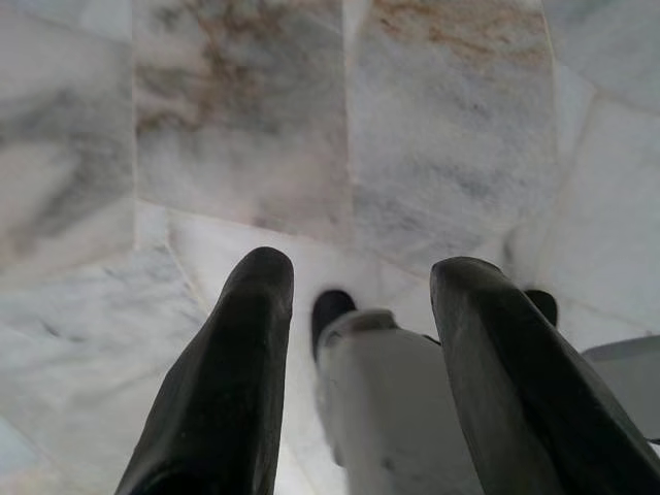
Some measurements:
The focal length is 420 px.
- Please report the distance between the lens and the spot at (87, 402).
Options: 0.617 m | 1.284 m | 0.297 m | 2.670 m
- 0.617 m
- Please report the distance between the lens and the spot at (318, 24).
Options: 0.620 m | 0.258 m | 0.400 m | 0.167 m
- 0.620 m
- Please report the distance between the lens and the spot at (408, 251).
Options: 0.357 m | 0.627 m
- 0.627 m
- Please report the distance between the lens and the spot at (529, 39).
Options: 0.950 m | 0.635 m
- 0.635 m
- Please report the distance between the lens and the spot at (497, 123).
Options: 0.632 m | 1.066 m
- 0.632 m
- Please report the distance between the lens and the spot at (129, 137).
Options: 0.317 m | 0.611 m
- 0.611 m
